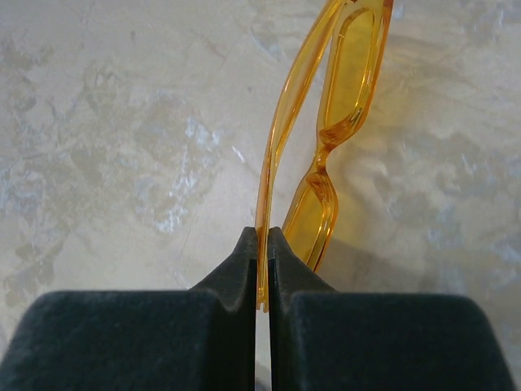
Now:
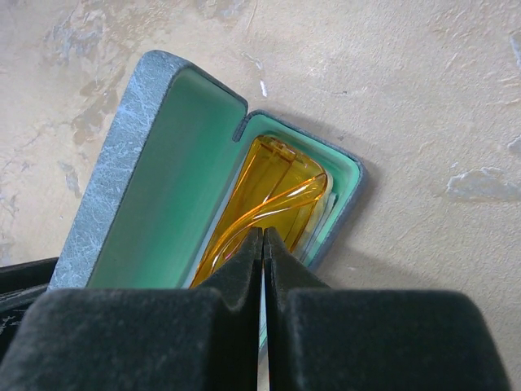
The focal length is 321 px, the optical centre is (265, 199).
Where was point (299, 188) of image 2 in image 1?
out of view
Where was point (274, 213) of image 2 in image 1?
out of view
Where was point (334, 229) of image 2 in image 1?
out of view
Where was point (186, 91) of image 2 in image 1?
out of view
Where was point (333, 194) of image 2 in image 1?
out of view
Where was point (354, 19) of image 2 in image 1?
hidden
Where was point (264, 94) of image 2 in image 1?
hidden
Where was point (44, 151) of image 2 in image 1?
out of view
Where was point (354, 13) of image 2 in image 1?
hidden
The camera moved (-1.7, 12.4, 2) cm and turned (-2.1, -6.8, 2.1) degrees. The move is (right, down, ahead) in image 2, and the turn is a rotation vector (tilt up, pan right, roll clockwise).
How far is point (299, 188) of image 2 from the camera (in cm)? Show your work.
Same point in image 1: out of view, so can't triangulate
Depth by eye: about 15.4 cm
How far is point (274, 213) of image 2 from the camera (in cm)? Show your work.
Same point in image 1: out of view, so can't triangulate
Depth by eye: about 15.9 cm
